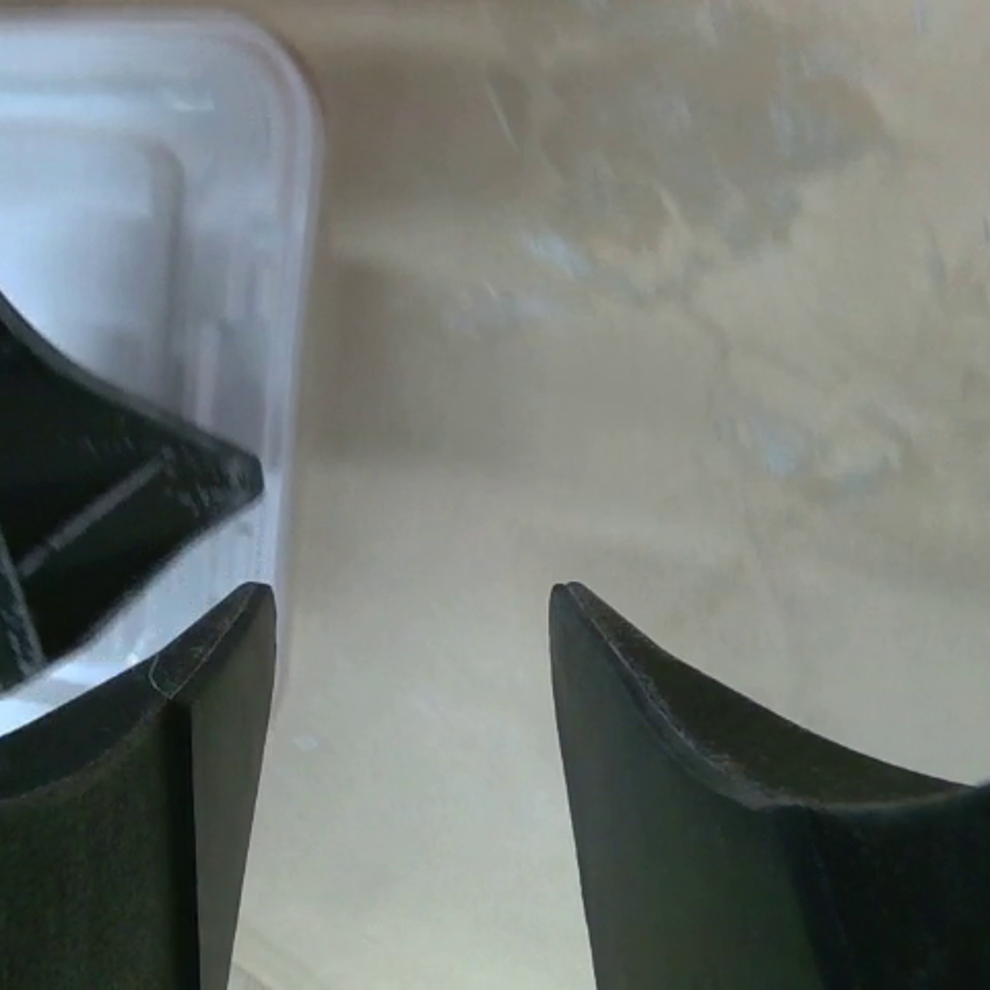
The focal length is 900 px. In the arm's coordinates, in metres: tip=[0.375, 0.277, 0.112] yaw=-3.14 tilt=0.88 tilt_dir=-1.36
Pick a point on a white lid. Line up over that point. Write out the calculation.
White lid: at (110, 133)
Going straight down, the gripper lands at: (503, 550)
Gap right in the image ~ -0.115 m
Gap up in the image ~ 0.120 m
Image right, in the arm's axes = (cos(yaw), sin(yaw)) = (cos(-3.14), sin(-3.14)) = (-1.000, -0.002)
Image up, in the arm's axes = (-sin(yaw), cos(yaw)) = (0.002, -1.000)
Move = gap right * image right + gap up * image up = -0.115 * (-1.000, -0.002) + 0.120 * (0.002, -1.000) = (0.115, -0.120) m
New position = tip + move = (0.375, 0.277) + (0.115, -0.120) = (0.490, 0.157) m
Length of the move = sqrt(0.115**2 + (-0.120)**2) = 0.166 m
Lined up before moving (within 0.02 m)? 0.166 >= 0.02, so no
